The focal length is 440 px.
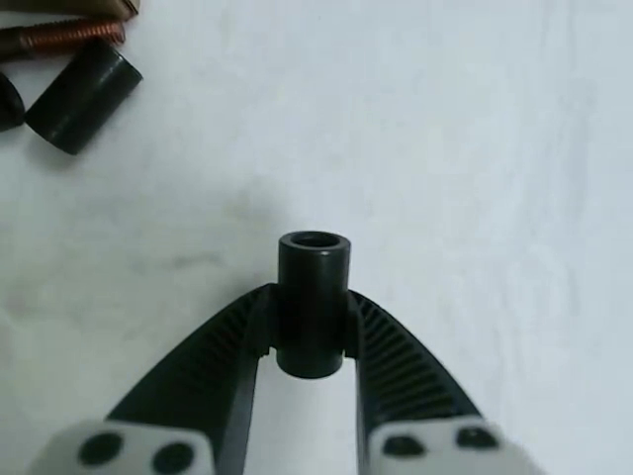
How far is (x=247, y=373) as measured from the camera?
0.10 meters

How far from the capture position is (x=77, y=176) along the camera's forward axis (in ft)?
0.49

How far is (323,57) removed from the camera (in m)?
0.15

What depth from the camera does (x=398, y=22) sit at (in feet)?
0.51

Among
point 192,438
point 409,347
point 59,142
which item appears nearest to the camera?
point 192,438

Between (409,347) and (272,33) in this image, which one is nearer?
(409,347)

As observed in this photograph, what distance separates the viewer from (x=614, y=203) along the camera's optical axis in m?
0.16

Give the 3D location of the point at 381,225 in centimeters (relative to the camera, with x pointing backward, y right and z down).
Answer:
(-15.3, 2.0, -0.4)

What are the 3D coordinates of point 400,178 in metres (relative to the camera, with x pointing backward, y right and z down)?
(-0.154, 0.026, -0.020)

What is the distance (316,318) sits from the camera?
0.409ft

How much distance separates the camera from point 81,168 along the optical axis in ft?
0.49

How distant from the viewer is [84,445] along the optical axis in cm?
7.1

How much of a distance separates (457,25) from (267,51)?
67mm

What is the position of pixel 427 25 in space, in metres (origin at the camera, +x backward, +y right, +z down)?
(-0.157, 0.036, -0.074)

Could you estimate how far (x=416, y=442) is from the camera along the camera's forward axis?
0.07 m

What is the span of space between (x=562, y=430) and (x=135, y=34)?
0.20m

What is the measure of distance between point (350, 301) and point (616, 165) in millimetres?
108

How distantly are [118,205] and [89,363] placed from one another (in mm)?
54

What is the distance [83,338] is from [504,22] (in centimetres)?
18.1

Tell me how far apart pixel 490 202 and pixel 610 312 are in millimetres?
57

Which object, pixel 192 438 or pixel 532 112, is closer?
pixel 192 438

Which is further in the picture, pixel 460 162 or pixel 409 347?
pixel 460 162

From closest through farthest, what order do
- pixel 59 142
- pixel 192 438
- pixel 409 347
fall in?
pixel 192 438 < pixel 409 347 < pixel 59 142
